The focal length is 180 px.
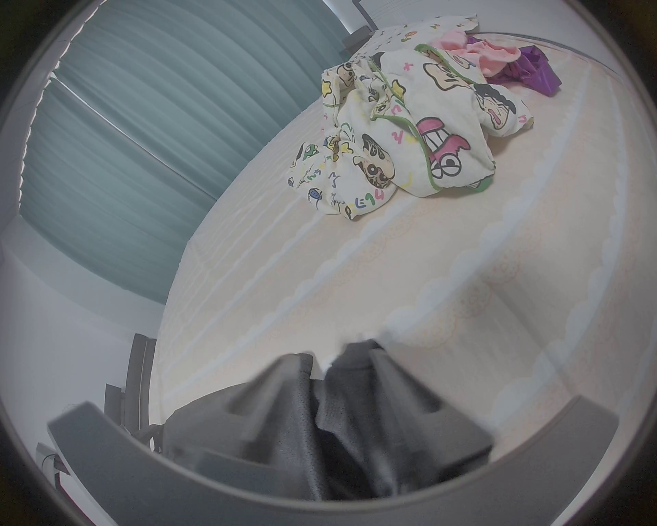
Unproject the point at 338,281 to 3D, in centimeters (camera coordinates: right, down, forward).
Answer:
(0.9, 1.5, 14.9)

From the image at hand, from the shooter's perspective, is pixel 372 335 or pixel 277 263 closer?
pixel 372 335

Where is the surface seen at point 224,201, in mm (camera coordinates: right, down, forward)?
(-493, -293, 747)

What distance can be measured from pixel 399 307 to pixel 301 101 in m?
1.546

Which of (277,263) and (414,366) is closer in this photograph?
(414,366)

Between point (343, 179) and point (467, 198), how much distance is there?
0.113 meters

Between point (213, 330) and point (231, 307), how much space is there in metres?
0.062

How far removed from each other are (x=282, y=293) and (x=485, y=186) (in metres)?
0.208

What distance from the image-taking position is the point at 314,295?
0.158m

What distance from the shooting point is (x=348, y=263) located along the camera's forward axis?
0.152 m

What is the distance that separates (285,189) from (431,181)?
269 millimetres

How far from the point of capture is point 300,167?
258 mm

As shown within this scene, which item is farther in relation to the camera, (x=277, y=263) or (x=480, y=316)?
(x=277, y=263)

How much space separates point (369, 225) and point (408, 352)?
10.8 cm

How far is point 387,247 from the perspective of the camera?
136mm

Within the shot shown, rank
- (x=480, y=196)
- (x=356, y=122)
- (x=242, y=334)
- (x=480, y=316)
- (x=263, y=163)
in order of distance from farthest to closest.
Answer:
1. (x=263, y=163)
2. (x=242, y=334)
3. (x=356, y=122)
4. (x=480, y=196)
5. (x=480, y=316)

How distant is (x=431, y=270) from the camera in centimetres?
10.8

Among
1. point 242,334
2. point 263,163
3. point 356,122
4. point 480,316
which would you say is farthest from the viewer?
point 263,163

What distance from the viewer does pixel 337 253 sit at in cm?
16.4

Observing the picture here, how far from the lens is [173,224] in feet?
4.115

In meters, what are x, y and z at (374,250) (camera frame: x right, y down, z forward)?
(0.038, -0.011, 0.141)

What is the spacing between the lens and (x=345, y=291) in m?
0.140

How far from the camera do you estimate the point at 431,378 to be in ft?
0.262
